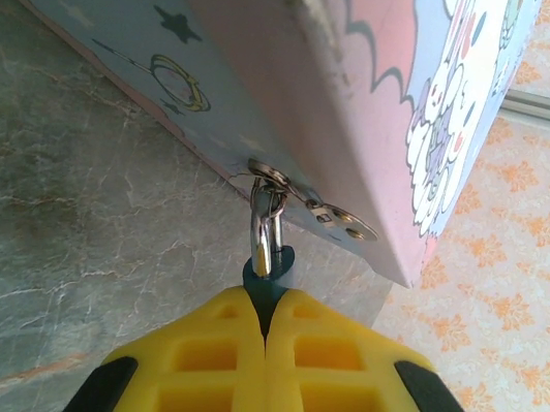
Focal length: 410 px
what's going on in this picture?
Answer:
a yellow gripper is reaching toward a padlock hooked on the metal clasp of a pastel box with cartoon drawings, which sits on a grey marbled surface.
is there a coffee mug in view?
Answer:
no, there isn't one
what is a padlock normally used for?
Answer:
keeping something locked shut
